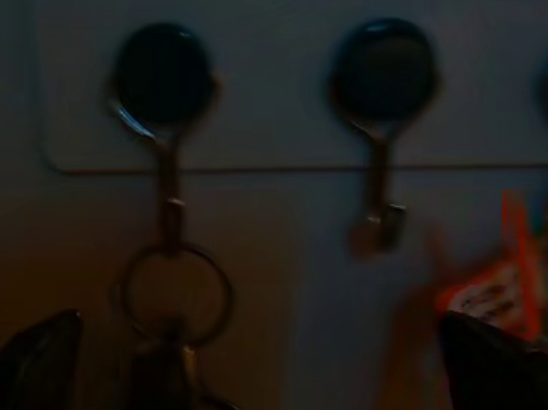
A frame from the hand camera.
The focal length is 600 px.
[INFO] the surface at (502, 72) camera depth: 11 centimetres
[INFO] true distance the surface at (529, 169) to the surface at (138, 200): 7 centimetres
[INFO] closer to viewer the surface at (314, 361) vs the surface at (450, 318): the surface at (450, 318)
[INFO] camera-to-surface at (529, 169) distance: 12 centimetres
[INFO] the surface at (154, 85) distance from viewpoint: 11 centimetres
